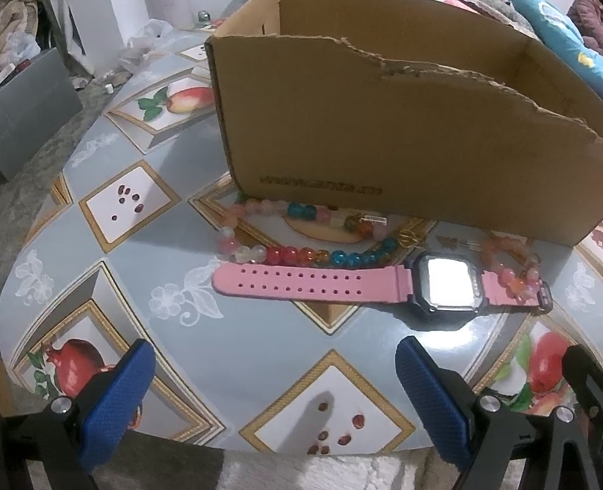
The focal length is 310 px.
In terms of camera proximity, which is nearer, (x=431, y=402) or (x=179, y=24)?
(x=431, y=402)

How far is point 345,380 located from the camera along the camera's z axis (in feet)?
0.478

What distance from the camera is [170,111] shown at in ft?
0.879

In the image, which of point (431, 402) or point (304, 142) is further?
point (304, 142)

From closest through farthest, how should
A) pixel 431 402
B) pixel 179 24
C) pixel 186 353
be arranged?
1. pixel 431 402
2. pixel 186 353
3. pixel 179 24

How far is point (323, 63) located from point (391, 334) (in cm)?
14.0

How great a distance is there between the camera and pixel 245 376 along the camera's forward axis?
5.72 inches

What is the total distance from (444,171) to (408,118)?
0.153 feet

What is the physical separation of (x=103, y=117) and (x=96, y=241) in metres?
0.182

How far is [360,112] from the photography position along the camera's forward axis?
5.27 inches

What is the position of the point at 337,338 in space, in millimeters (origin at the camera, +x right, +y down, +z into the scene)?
(20, 50, 158)

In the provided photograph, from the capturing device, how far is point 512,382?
142 mm

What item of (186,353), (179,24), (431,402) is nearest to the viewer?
(431,402)

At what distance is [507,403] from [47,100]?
5.493 ft

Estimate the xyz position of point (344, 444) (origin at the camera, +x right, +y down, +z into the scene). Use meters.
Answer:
(0.023, 0.099, 0.128)

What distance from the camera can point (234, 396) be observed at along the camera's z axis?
0.139 metres

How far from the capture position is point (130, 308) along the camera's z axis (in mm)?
160

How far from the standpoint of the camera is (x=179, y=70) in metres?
0.322

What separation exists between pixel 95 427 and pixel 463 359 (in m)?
0.177

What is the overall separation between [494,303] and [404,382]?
11.0 cm

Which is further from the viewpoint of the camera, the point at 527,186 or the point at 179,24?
the point at 179,24

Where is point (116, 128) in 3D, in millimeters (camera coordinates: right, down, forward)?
(-186, -122, 255)

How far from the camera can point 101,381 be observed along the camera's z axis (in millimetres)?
72
